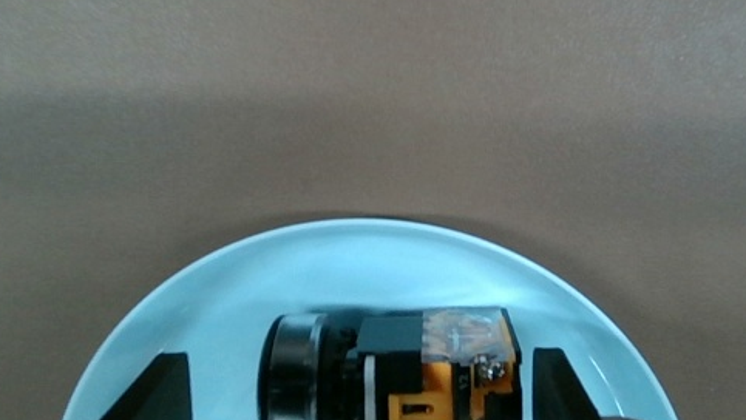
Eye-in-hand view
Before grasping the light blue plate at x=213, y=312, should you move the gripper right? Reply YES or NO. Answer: NO
